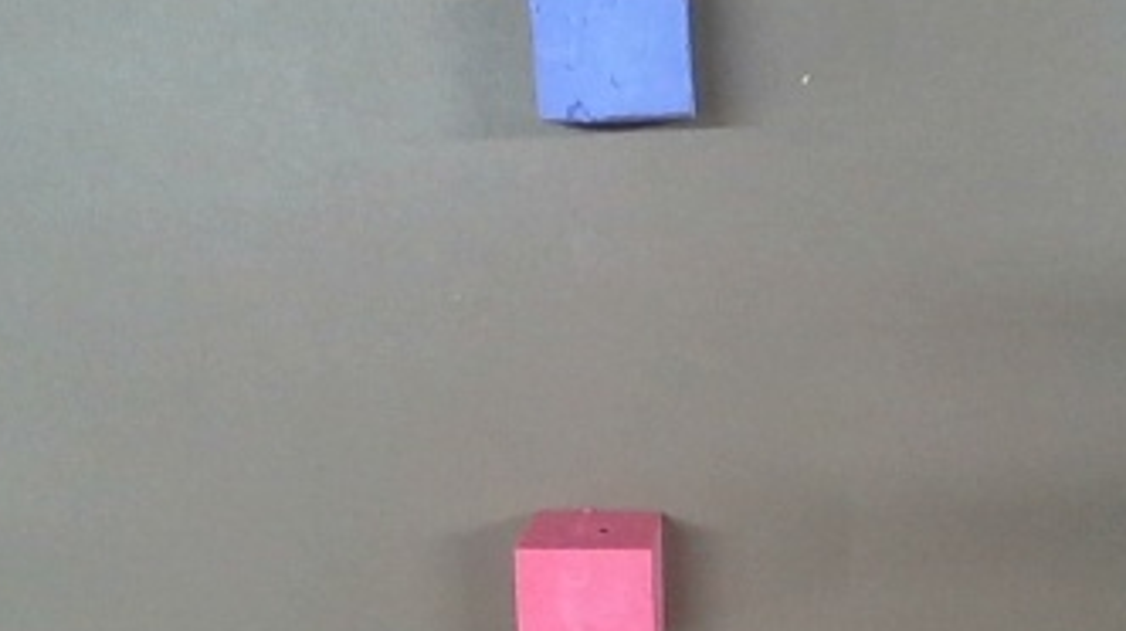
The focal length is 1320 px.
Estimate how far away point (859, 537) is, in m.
0.622
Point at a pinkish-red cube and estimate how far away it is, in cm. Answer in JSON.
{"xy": [588, 568], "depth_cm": 56.8}
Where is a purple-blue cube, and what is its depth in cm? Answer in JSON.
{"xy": [612, 25], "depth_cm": 51.6}
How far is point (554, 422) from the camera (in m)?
0.612
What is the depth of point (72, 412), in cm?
61.5
